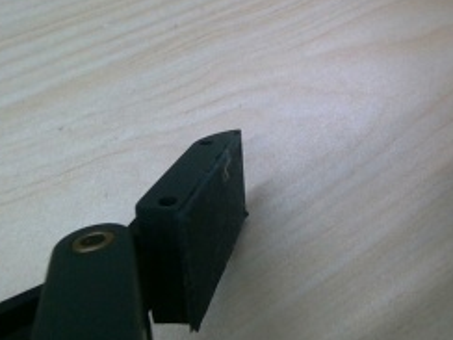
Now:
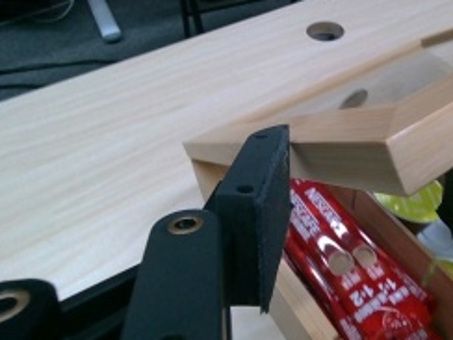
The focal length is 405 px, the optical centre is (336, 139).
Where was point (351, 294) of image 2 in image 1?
out of view
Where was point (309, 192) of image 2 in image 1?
out of view
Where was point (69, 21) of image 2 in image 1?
out of view
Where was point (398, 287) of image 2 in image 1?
out of view
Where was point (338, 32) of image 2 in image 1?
out of view
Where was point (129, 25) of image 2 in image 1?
out of view
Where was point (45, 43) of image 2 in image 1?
out of view
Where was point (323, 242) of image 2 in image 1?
out of view
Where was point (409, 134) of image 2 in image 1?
moved
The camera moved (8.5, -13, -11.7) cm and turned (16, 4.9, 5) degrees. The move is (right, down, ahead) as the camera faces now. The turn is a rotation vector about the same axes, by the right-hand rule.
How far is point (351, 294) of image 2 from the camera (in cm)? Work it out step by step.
In image 1: out of view, so can't triangulate
Depth ≈ 22.7 cm
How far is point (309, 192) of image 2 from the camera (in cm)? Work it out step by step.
In image 1: out of view, so can't triangulate
Depth ≈ 28.0 cm
